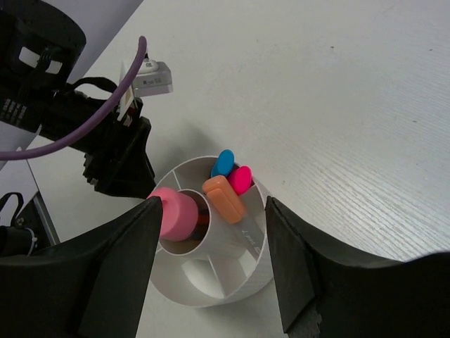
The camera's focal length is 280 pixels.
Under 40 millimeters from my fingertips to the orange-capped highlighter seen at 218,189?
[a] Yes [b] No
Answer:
[b]
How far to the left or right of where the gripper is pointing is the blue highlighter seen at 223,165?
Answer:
Right by 5 millimeters.
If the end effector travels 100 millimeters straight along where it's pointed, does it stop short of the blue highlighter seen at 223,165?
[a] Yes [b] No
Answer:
[b]
